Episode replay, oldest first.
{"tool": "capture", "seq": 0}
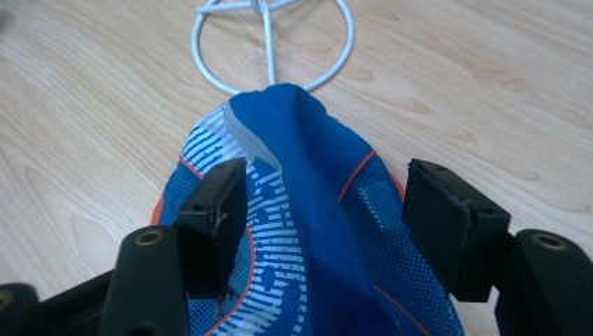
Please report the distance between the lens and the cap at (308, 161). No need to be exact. 125 millimeters.
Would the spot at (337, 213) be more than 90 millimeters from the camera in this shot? Yes.
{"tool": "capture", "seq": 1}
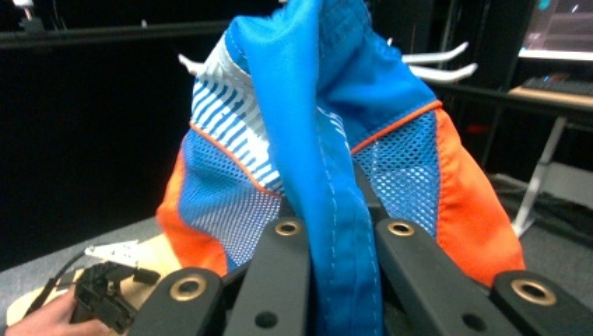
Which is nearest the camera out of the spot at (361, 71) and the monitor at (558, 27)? The spot at (361, 71).
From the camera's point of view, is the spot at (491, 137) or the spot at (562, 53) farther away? The spot at (491, 137).
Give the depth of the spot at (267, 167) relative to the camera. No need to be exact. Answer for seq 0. 154 millimeters.
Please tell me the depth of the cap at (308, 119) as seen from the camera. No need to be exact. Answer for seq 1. 78 millimeters.
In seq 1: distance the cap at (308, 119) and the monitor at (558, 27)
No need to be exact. 1663 millimeters.
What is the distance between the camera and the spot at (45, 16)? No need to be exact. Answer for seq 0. 287 millimeters.
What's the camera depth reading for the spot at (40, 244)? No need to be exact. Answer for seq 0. 211 millimeters.
